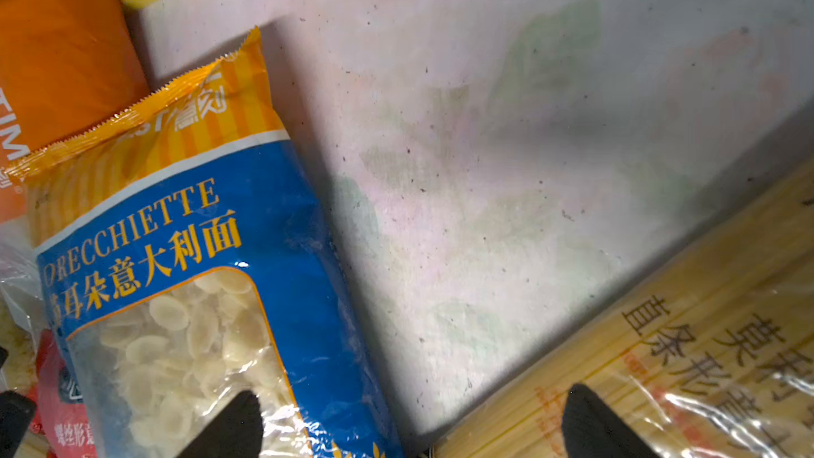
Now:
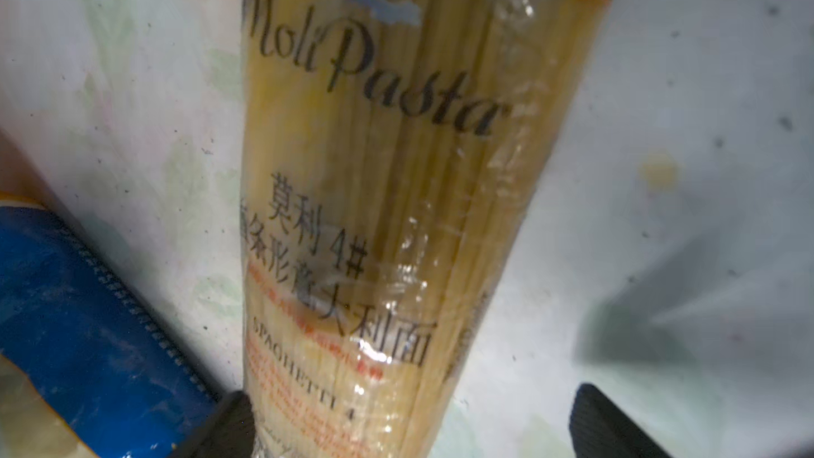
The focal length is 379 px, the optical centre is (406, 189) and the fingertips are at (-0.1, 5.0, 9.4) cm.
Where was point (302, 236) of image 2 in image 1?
[767, 378]
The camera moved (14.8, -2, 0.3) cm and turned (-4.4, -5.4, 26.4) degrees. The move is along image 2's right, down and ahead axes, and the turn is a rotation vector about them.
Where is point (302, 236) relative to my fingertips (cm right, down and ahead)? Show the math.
Same point in image 1: (767, 378)
Lens distortion: small
Without the rotation = (767, 378) rotated by (4.4, 5.4, -26.4) degrees = (880, 160)
Disparity in x = 880 - 302 = 578 px
Pixels from centre = 880 - 406 = 474 px
Depth = (focal length * move right - pixels from centre * move ahead) / disparity = (379 * 14.8 - 474 * 0.3) / 578 = (5609.2 - 142.2) / 578 = 5467 / 578 = 9.5 cm
Right of the camera = (x - centre x) * depth / focal length = (302 - 406) * 9.5 / 379 = -2.6 cm
Down from the camera = (y - centre y) * depth / focal length = (236 - 189) * 9.5 / 379 = 1.2 cm
Offset = (right, down, depth) - fingertips = (-2.6, 1.2, 9.5) - (-0.1, 5.0, 9.4) = (-2.5, -3.8, 0.1) cm
Is that point where the fingertips would close? no
